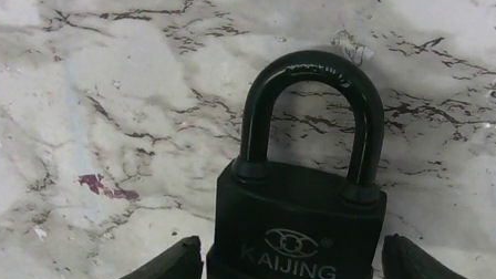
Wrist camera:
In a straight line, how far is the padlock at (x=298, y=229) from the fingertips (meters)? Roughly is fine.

0.02

